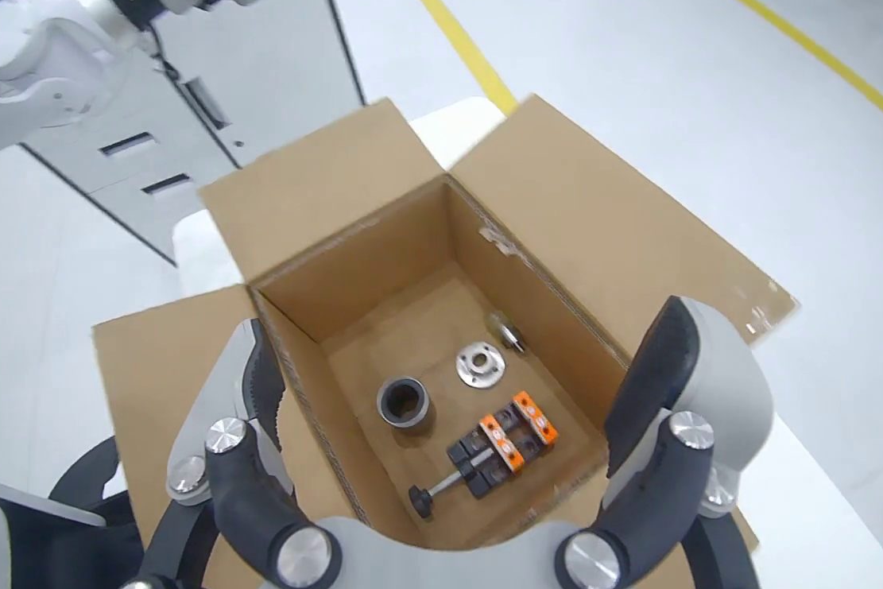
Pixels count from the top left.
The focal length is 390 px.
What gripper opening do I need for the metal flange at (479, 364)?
Around 56 mm, I'd say.

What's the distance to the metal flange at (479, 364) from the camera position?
About 465 mm.

